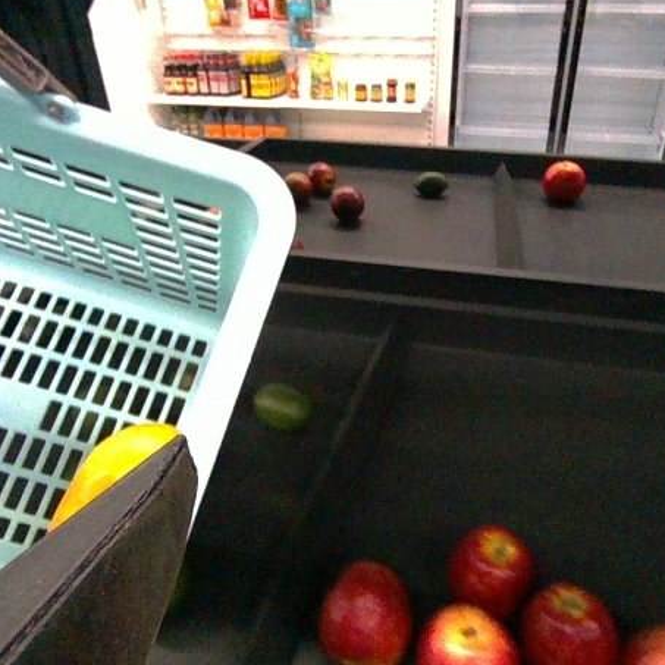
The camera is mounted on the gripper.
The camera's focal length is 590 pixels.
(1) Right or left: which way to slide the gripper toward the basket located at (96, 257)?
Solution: Left.
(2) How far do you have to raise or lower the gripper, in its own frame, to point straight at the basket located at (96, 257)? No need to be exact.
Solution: Down by 10 centimetres.
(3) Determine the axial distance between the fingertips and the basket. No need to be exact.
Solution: 31 centimetres.
